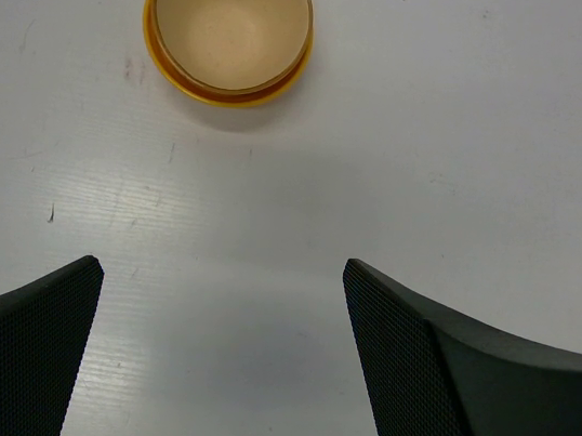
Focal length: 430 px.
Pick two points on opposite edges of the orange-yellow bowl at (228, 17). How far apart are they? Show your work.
Actual size ≈ 11.7 cm
Edge pixels: (144, 30), (312, 30)
Size in pixels = 312 - 144 = 168 px
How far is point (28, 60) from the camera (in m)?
0.337
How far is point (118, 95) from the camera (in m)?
0.343
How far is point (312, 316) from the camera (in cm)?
34.6
